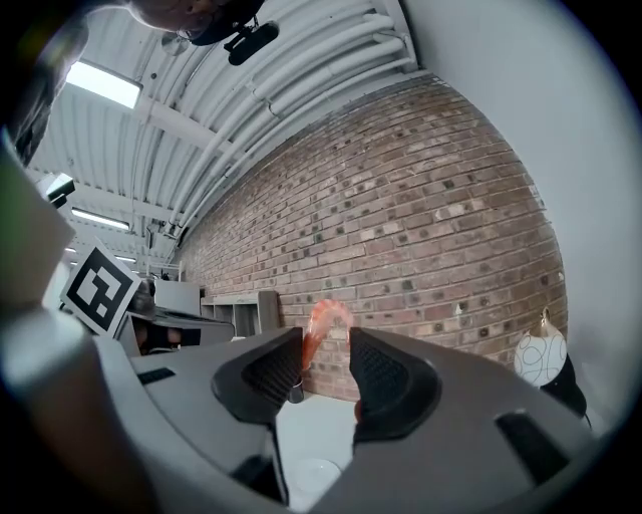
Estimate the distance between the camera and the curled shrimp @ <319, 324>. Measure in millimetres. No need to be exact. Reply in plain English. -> The camera is 117 millimeters from the curled shrimp @ <319, 324>.
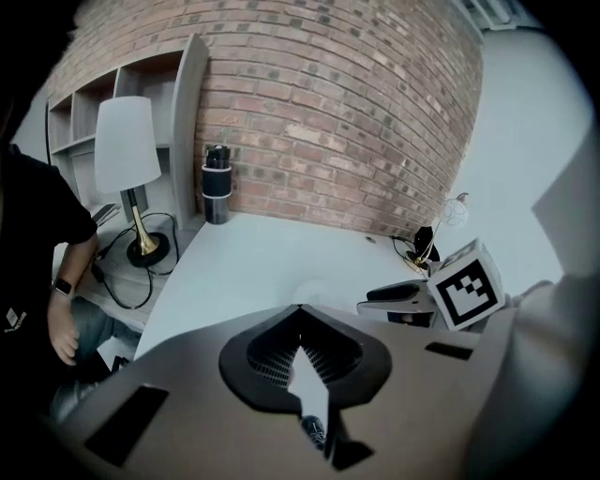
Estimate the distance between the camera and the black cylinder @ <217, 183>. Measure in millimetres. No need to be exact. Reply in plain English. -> The camera is 367 millimeters from the black cylinder @ <217, 183>.
